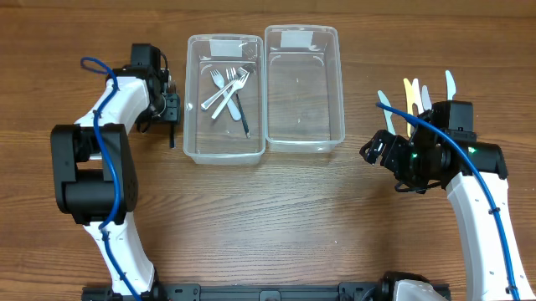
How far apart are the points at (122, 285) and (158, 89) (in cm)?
35.9
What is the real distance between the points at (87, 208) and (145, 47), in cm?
37.3
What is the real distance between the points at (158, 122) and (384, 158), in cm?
49.9
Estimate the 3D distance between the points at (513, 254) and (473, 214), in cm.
6.1
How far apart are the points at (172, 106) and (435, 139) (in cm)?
55.1
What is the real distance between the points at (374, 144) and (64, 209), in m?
0.513
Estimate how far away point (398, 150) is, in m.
0.694
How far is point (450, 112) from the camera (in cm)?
59.0
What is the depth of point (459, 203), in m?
0.513
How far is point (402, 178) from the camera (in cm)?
70.3
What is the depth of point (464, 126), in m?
0.588
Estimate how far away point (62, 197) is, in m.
0.505
